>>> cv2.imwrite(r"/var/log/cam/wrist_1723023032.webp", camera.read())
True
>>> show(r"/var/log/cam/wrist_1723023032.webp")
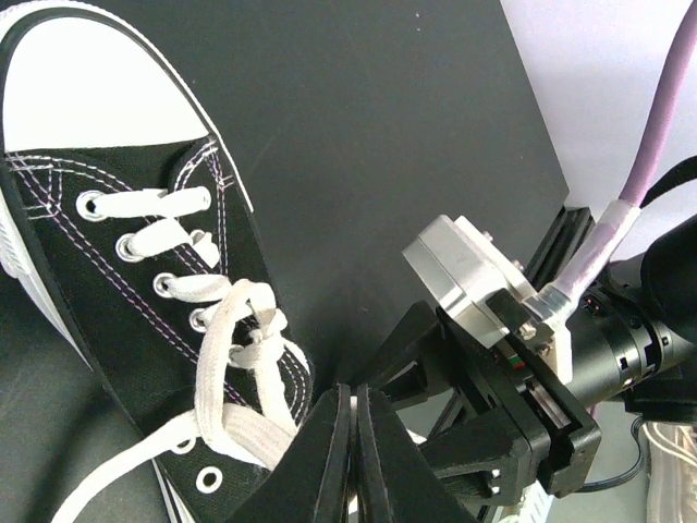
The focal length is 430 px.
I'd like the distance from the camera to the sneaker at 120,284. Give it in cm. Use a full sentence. The depth of the sneaker at 120,284 is 13.9 centimeters.
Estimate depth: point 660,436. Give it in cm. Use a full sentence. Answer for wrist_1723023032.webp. Relative to the camera, point 660,436 sits at a depth of 62.0 centimeters.
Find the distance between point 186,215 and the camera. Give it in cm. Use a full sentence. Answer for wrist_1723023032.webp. The estimated depth of point 186,215 from the camera is 15.8 centimeters.
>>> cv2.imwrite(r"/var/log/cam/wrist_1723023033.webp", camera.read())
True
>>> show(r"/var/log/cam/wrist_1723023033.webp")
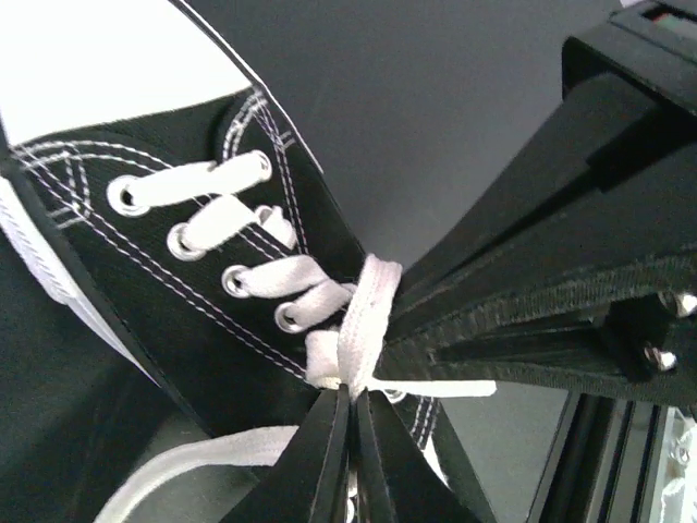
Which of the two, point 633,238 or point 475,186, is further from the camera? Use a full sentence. Depth comparison of point 633,238 and point 475,186: the farther is point 475,186.
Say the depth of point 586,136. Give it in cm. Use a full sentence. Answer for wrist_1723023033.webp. The depth of point 586,136 is 8.4 centimeters.
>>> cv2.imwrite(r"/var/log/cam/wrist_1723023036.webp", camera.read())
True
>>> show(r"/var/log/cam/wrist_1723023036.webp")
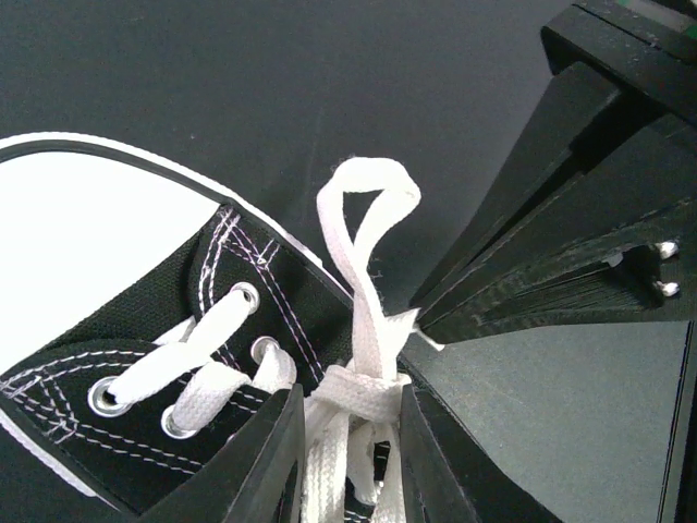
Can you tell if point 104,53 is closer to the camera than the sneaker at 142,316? Nope.
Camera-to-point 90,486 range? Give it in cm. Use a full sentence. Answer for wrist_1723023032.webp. Point 90,486 sits 14.4 centimeters from the camera.
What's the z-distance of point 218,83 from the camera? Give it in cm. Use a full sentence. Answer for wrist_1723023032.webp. Point 218,83 appears at a camera distance of 21.7 centimeters.
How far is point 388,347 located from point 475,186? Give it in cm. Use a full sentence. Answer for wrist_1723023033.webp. The actual distance between point 388,347 and point 475,186 is close to 17.2 centimeters.
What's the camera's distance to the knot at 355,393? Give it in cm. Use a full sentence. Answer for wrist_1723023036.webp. The knot at 355,393 sits 9.4 centimeters from the camera.
